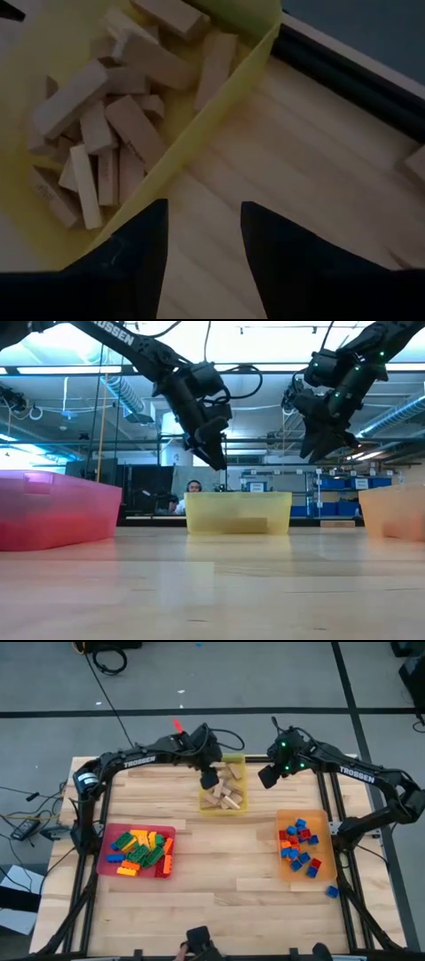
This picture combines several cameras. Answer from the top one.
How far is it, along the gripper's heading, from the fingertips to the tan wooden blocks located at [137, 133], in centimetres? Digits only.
13.6
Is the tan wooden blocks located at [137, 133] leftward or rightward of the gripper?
left
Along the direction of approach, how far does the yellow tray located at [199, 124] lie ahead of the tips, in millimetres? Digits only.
112
